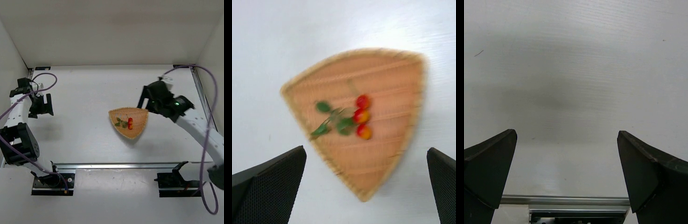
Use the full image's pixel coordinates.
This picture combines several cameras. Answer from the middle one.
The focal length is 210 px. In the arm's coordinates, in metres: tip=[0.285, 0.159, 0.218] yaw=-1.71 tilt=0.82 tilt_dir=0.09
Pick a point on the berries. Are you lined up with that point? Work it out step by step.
Berries: pixel (360, 116)
Spot straight below the gripper: (399, 128)
Error right in the picture ≈ -0.063 m
Error up in the picture ≈ 0.019 m
Picture right, in the arm's axes = (cos(yaw), sin(yaw)) = (cos(-1.71), sin(-1.71)) = (-0.139, -0.990)
Picture up, in the arm's axes = (-sin(yaw), cos(yaw)) = (0.990, -0.139)
Move = error right · picture right + error up · picture up = -0.063 · (-0.139, -0.990) + 0.019 · (0.990, -0.139) = (0.028, 0.060) m
Goal = tip + move = (0.285, 0.159) + (0.028, 0.060) = (0.313, 0.219) m
Length of the move = √(0.028² + 0.060²) = 0.066 m
Lined up (within 0.02 m)? 0.066 ≥ 0.02, so no
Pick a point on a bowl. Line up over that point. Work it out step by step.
Bowl: pixel (364, 158)
Spot straight below the gripper: (399, 128)
Error right in the picture ≈ -0.058 m
Error up in the picture ≈ -0.050 m
Picture right, in the arm's axes = (cos(yaw), sin(yaw)) = (cos(-1.71), sin(-1.71)) = (-0.139, -0.990)
Picture up, in the arm's axes = (-sin(yaw), cos(yaw)) = (0.990, -0.139)
Move = error right · picture right + error up · picture up = -0.058 · (-0.139, -0.990) + (-0.050) · (0.990, -0.139) = (-0.041, 0.064) m
Goal = tip + move = (0.285, 0.159) + (-0.041, 0.064) = (0.244, 0.223) m
Length of the move = √((-0.041)² + 0.064²) = 0.076 m
Lined up before the move (within 0.02 m)? 0.076 ≥ 0.02, so no
